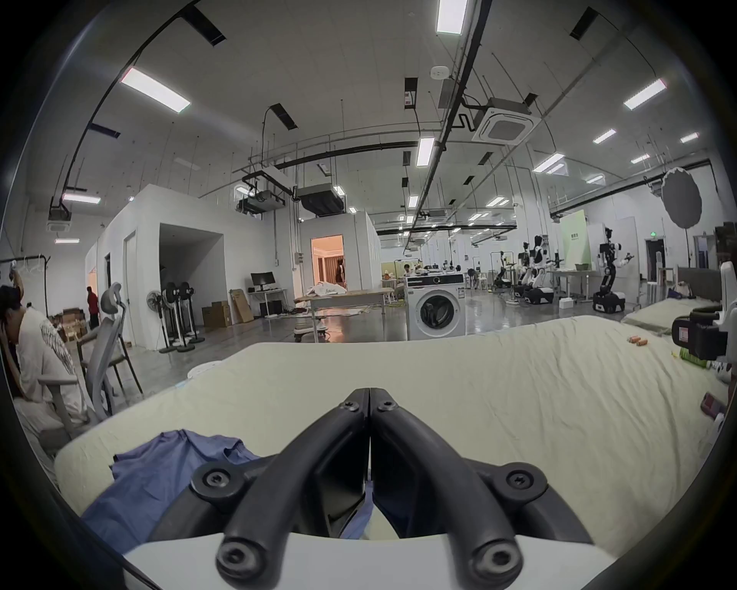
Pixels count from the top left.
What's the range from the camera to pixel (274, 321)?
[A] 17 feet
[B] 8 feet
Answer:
A
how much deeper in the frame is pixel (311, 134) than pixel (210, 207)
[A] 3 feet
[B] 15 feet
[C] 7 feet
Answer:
A
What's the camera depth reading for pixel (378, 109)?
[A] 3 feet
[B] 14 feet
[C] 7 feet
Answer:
B
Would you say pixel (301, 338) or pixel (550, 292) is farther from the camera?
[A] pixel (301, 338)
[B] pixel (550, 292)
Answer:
B
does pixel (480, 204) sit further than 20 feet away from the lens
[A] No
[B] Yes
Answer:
B
